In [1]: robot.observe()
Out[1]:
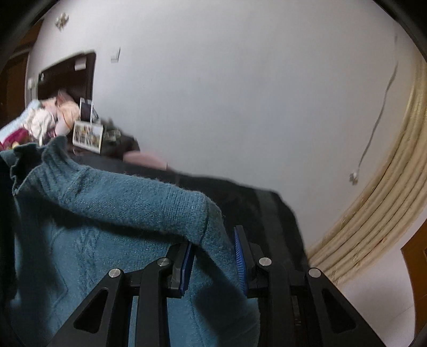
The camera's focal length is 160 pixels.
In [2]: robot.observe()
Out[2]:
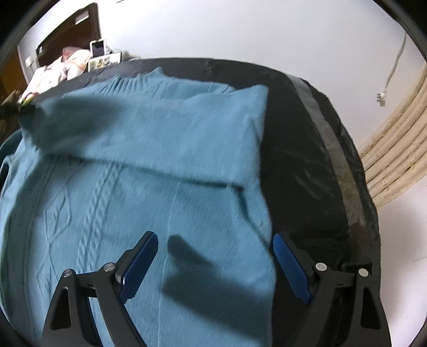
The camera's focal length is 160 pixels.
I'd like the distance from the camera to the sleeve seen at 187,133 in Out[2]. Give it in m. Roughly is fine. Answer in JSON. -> {"answer_m": 0.18}
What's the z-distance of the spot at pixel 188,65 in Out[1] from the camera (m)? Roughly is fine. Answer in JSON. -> {"answer_m": 0.63}
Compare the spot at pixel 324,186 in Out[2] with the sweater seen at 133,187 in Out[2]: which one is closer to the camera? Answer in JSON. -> {"answer": "sweater seen at 133,187 in Out[2]"}
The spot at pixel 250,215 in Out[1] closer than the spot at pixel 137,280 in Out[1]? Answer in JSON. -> {"answer": false}
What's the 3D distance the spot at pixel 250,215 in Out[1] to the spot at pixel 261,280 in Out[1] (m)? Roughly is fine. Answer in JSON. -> {"answer_m": 0.32}
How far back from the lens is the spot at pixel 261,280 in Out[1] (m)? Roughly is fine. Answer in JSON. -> {"answer_m": 0.07}
